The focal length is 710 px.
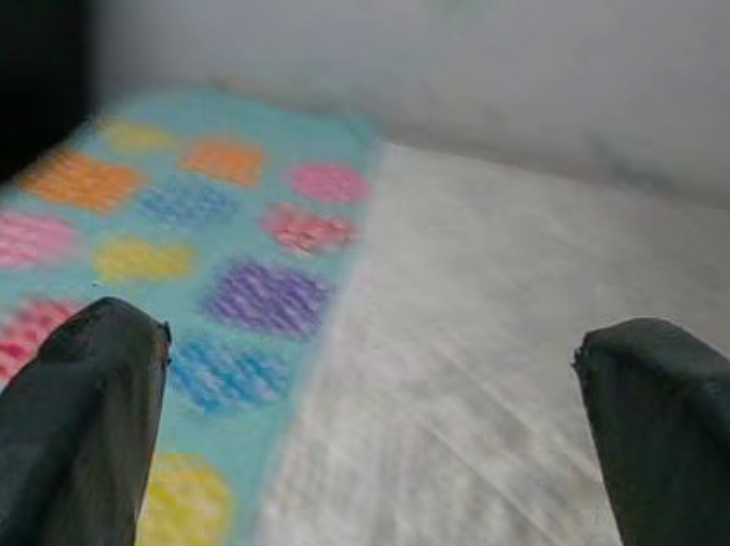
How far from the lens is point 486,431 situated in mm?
686

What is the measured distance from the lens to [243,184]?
1.045 m

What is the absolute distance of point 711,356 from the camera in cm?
8.4

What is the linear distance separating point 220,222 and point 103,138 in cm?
30.1

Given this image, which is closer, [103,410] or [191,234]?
[103,410]

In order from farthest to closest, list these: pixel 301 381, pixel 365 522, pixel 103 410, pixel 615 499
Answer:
1. pixel 301 381
2. pixel 365 522
3. pixel 615 499
4. pixel 103 410

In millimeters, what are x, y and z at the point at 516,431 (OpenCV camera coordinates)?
(145, 154, 693)

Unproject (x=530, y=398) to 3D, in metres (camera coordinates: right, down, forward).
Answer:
(0.169, 0.130, 0.739)

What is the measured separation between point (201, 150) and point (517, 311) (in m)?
0.555

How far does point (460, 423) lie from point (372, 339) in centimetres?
14.4

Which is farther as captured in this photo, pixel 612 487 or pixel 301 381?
pixel 301 381

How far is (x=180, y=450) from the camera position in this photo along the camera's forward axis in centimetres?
59.7

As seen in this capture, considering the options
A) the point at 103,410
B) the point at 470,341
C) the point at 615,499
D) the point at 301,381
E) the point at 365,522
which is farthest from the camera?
the point at 470,341

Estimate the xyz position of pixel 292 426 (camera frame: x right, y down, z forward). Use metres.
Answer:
(-0.066, 0.142, 0.647)

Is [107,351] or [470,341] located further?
[470,341]

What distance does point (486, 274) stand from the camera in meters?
0.942

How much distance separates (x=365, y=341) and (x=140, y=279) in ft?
0.880

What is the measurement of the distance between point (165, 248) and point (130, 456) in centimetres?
81.8

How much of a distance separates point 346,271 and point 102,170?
0.399 m

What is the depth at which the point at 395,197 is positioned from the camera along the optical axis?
1.098 metres

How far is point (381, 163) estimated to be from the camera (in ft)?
3.948

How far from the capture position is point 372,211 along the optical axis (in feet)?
3.430

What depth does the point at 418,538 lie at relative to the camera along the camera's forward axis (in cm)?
56.4
